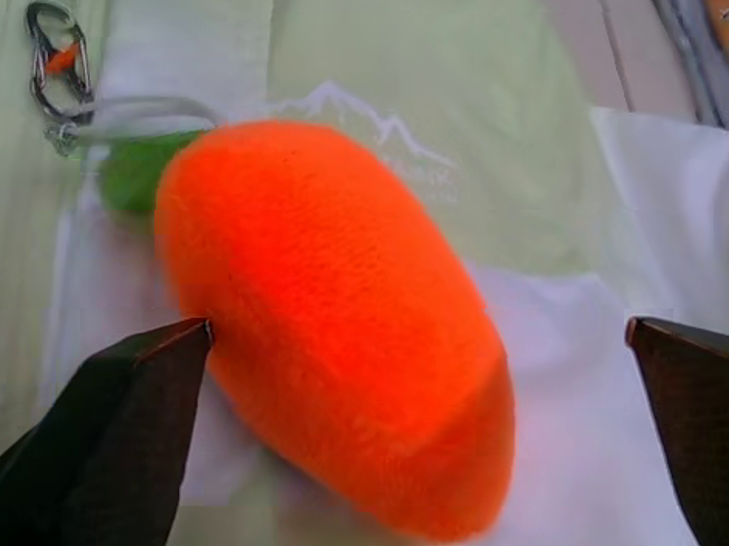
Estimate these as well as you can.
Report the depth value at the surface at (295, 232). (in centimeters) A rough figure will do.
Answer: I'd estimate 11 cm.
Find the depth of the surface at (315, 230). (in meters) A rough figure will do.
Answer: Around 0.11 m.
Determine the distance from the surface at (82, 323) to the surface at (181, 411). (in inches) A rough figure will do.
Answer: That's roughly 2 in.
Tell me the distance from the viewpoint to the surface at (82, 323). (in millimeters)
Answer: I'd say 125 mm.
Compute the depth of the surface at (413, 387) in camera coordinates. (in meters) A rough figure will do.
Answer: Depth: 0.10 m.
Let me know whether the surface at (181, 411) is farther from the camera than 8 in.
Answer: Nope
